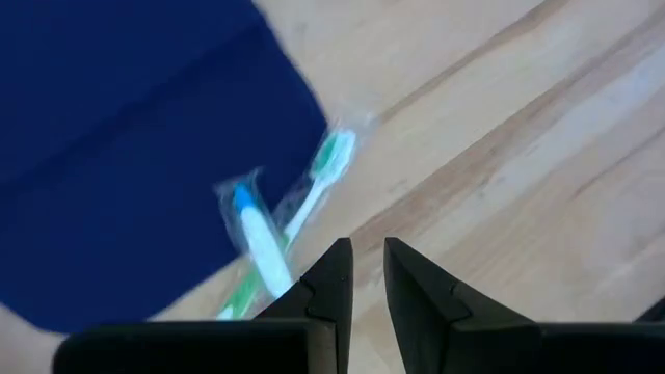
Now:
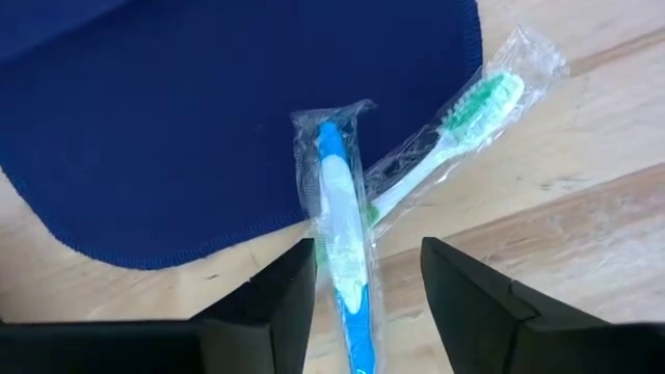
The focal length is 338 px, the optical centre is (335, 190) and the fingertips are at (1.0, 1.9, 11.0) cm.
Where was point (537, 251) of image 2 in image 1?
[404, 233]
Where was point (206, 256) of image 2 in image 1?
[167, 305]
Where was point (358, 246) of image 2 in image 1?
[281, 264]
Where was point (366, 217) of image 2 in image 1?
[281, 242]
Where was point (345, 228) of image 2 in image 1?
[269, 254]
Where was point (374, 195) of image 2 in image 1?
[283, 226]
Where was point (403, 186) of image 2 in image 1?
[301, 214]
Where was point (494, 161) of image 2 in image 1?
[353, 183]
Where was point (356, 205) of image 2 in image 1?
[271, 236]
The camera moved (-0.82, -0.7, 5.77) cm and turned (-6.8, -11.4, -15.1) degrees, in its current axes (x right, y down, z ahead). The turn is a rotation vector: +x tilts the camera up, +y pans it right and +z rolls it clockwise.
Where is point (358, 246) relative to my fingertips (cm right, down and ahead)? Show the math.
Match in image 1: (281, 264)
Lens distortion: small
Without the rotation = (281, 264) rotated by (6.8, 11.4, 15.1) degrees = (337, 215)
Parallax in y = 215 - 246 = -31 px
Pixels from centre = 215 - 190 = 25 px
Depth = (focal length × move down - pixels from centre × move ahead) / parallax = (338 × (-0.7) - 25 × 5.77) / (-31) = (-236.6 - 144.25) / (-31) = -380.85 / (-31) = 12.3 cm
Right of the camera = (x - centre x) × depth / focal length = (358 - 335) × 12.3 / 338 = 0.8 cm
Down from the camera = (y - centre y) × depth / focal length = (246 - 190) × 12.3 / 338 = 2.0 cm
From the fingertips = (right, down, depth) - fingertips = (0.8, 2.0, 12.3) - (1.0, 1.9, 11.0) = (-0.2, 0.1, 1.3) cm
Between the fingers? maybe
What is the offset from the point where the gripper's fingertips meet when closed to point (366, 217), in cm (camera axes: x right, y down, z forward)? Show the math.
Match in image 1: (281, 242)
Lens distortion: small
Without the rotation = (281, 242) rotated by (6.8, 11.4, 15.1) degrees = (342, 195)
Parallax in x = 342 - 366 = -24 px
Pixels from centre = 342 - 335 = 7 px
Depth = (focal length × move right - pixels from centre × move ahead) / parallax = (338 × (-0.82) - 7 × 5.77) / (-24) = (-277.16 - 40.39) / (-24) = -317.55 / (-24) = 13.2 cm
Right of the camera = (x - centre x) × depth / focal length = (366 - 335) × 13.2 / 338 = 1.2 cm
Down from the camera = (y - centre y) × depth / focal length = (217 - 190) × 13.2 / 338 = 1.1 cm
From the fingertips = (right, down, depth) - fingertips = (1.2, 1.1, 13.2) - (1.0, 1.9, 11.0) = (0.2, -0.8, 2.2) cm
Between the fingers? no
